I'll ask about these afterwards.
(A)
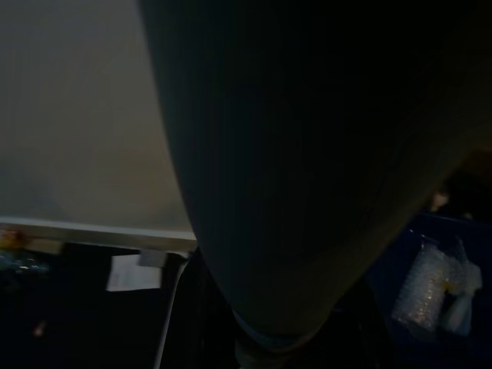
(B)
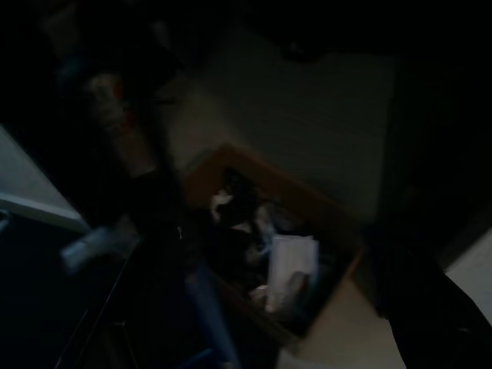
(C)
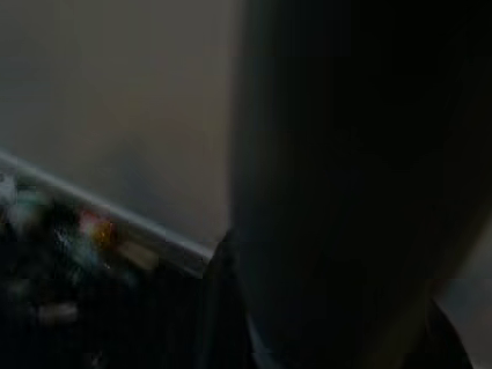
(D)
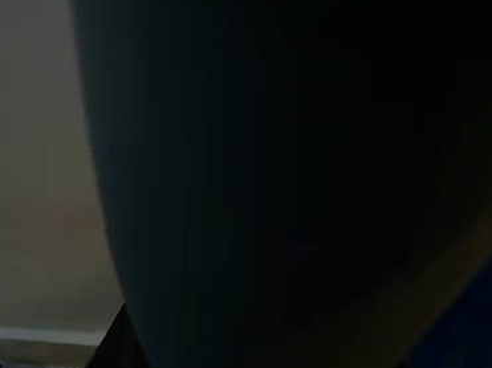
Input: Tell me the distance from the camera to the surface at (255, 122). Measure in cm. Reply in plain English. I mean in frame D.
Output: Somewhere near 4.6 centimetres.
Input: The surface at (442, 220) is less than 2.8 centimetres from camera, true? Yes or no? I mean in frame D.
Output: no
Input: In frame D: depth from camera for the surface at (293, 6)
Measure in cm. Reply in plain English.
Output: 4.3 centimetres, roughly.
